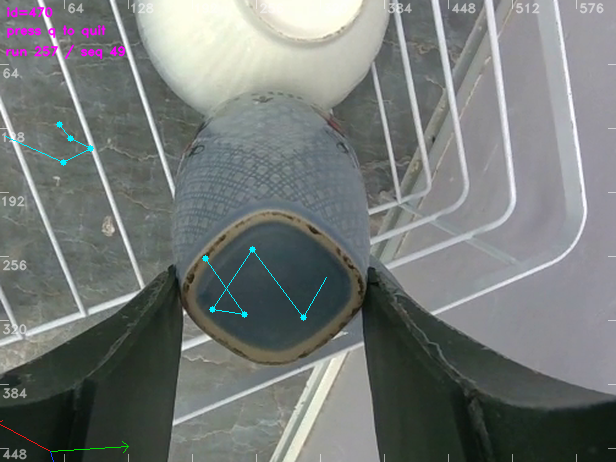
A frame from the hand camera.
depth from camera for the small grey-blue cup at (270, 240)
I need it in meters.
Approximately 0.128 m.
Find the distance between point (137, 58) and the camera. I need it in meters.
Approximately 0.263 m.
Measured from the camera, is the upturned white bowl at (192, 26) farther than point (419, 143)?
No.
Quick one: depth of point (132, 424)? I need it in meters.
Approximately 0.092 m.
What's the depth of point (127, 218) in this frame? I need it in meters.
Approximately 0.275 m.
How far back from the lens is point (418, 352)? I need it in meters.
Approximately 0.091 m.
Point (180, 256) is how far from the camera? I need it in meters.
Approximately 0.137 m.
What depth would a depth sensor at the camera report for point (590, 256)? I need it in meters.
Approximately 0.254 m.
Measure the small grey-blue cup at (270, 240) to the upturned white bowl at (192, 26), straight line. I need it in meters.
Approximately 0.119 m.
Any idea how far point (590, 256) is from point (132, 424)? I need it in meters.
Approximately 0.231 m.
